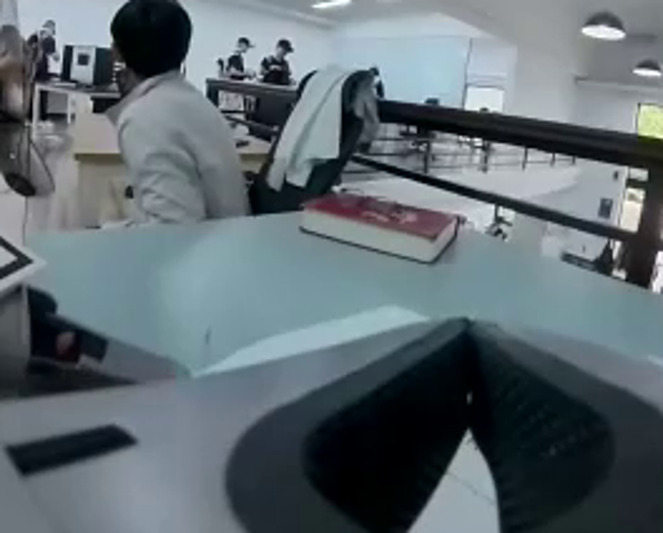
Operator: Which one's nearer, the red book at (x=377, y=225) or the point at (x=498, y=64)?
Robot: the red book at (x=377, y=225)
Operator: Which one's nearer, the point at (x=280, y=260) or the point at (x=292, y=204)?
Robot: the point at (x=280, y=260)
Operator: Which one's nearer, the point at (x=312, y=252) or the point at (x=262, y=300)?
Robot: the point at (x=262, y=300)
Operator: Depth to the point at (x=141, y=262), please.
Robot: roughly 626 mm
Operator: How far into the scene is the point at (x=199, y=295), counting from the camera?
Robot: roughly 556 mm
